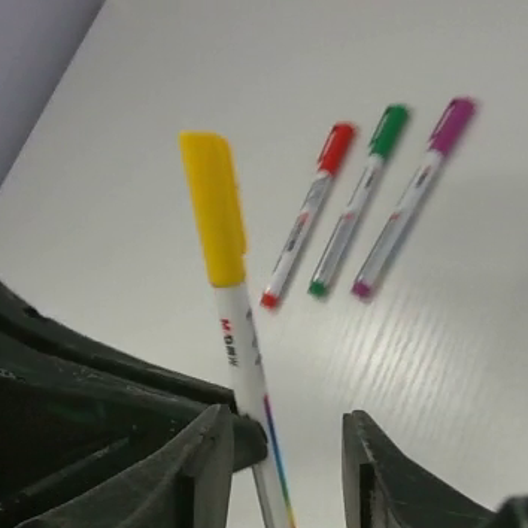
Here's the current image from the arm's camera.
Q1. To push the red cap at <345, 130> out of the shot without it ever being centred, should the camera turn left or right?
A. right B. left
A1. B.

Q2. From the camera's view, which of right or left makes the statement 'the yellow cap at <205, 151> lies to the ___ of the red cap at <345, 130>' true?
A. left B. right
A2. A.

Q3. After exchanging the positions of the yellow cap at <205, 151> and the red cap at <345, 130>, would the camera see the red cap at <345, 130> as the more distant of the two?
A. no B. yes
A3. A.

